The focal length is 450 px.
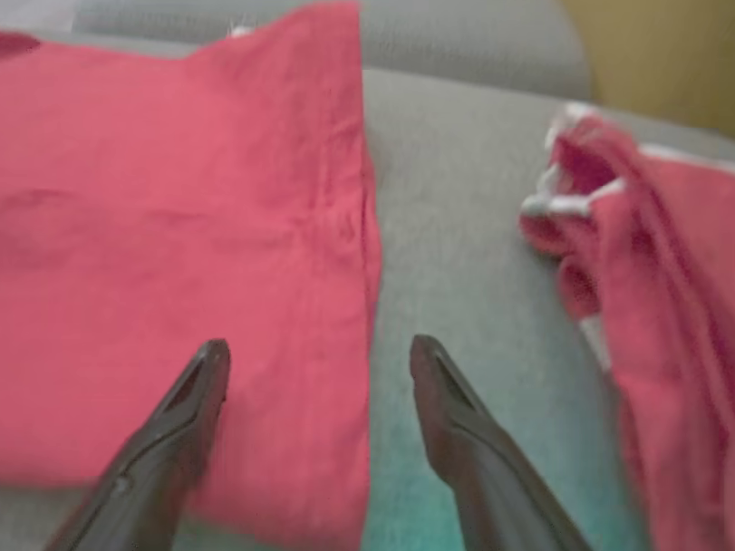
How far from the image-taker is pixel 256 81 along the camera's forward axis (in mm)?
188

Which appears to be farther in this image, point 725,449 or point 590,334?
point 590,334

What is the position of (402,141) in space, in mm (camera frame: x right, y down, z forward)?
(15, -61, 215)

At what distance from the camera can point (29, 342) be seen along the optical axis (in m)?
0.105

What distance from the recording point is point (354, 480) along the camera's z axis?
93mm

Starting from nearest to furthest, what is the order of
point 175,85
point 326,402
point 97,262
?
point 326,402 < point 97,262 < point 175,85

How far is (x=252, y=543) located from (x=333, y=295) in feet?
0.217

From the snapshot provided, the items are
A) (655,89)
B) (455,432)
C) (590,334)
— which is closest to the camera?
(455,432)

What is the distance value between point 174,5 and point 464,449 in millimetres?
486

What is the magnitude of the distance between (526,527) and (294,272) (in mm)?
91

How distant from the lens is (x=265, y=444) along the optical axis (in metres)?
0.096

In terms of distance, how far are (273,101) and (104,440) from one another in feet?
0.455

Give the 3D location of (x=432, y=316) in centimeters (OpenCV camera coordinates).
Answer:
(2.0, 1.3, 14.4)

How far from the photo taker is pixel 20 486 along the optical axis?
0.088 meters

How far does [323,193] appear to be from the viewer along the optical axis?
15.9 cm

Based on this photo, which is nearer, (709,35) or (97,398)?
(97,398)

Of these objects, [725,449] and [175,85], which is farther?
[175,85]

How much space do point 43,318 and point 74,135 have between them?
96 mm

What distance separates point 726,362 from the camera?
0.315 ft

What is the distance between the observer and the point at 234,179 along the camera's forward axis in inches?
6.48

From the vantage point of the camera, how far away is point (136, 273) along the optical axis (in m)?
0.126

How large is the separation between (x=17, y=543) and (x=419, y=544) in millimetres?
89

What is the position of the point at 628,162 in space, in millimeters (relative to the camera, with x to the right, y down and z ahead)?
(69, -30, 130)
